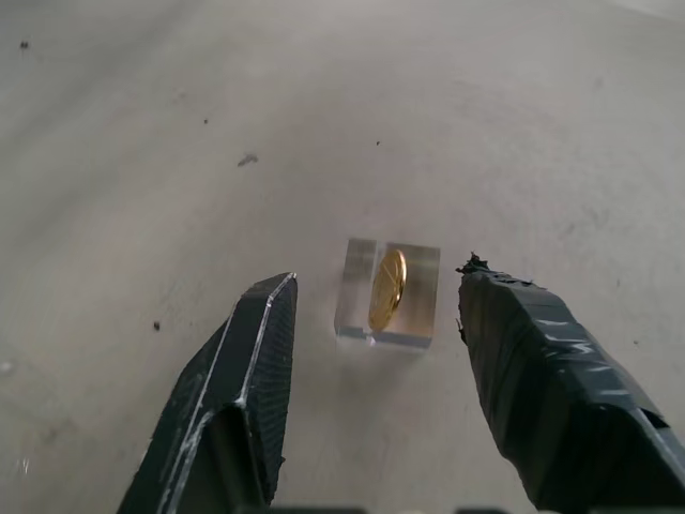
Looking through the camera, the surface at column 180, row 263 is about 14.9 centimeters away.
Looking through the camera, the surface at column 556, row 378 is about 6.3 centimeters away.
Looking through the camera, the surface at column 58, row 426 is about 12.1 centimeters away.
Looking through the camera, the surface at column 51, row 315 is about 14.1 centimeters away.
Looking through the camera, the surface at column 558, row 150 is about 17.1 centimeters away.
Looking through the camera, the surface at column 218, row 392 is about 6.2 centimeters away.
